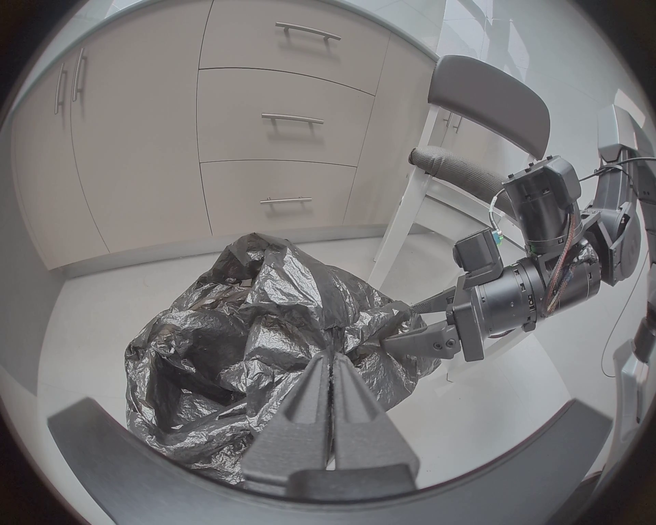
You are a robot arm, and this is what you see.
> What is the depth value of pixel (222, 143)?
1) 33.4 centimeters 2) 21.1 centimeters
1
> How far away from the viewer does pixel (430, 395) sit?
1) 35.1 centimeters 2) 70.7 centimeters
1
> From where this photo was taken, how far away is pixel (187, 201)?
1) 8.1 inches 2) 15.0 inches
2
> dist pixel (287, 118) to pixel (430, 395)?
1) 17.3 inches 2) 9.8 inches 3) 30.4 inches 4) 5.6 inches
3
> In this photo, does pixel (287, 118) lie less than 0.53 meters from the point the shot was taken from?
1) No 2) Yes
2
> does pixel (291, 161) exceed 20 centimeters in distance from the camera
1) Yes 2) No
1
